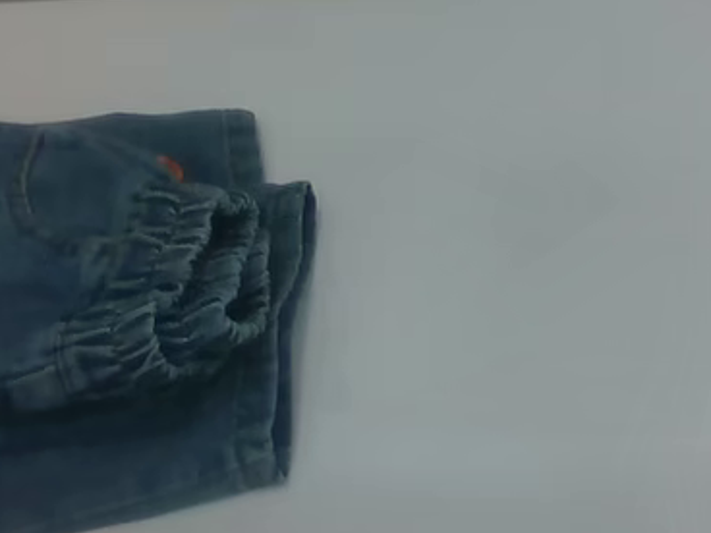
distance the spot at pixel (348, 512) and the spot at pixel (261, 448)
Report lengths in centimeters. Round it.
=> Approximately 5 centimeters.
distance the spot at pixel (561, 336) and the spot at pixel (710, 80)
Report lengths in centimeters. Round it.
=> Approximately 21 centimeters.
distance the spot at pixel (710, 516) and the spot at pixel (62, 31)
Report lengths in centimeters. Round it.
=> Approximately 51 centimeters.
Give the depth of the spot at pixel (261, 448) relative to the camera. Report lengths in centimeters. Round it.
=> I'd estimate 51 centimeters.
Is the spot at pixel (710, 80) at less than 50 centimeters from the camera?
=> no
